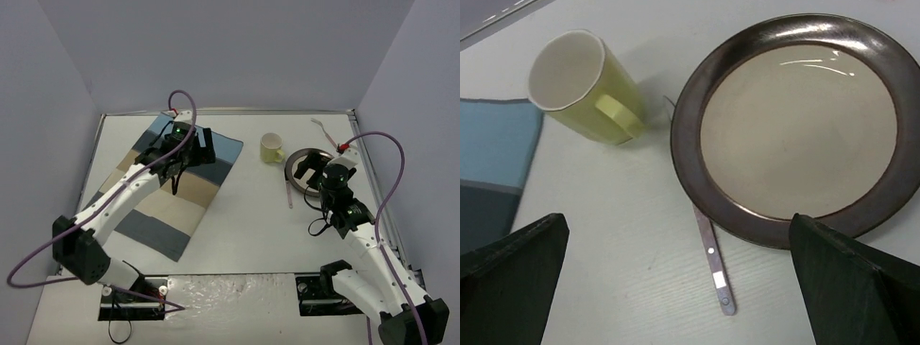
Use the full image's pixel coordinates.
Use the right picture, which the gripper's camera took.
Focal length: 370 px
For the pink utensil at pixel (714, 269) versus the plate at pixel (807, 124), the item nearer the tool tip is the pink utensil.
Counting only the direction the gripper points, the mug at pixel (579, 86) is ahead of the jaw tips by 191 millimeters.
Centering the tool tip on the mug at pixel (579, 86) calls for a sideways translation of 87 millimeters left.
